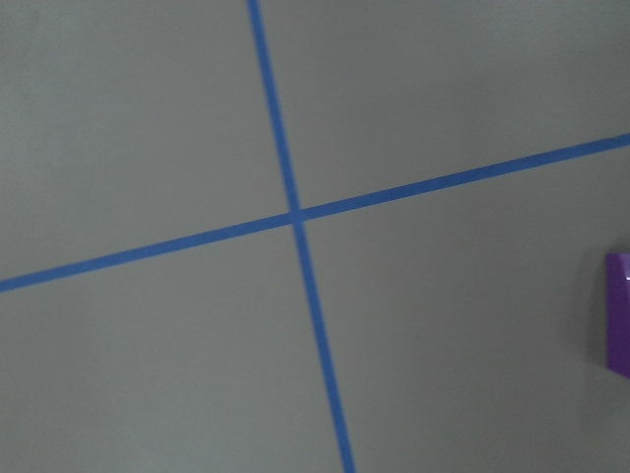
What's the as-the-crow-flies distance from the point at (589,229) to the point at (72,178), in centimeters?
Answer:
44.1 cm
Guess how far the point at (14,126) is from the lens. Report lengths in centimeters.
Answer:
40.5 cm
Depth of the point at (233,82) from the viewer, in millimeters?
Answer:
394 mm
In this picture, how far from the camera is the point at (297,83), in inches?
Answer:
15.4 in
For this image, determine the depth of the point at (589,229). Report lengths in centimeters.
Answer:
37.5 cm
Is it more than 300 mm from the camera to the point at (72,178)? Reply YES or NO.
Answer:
YES
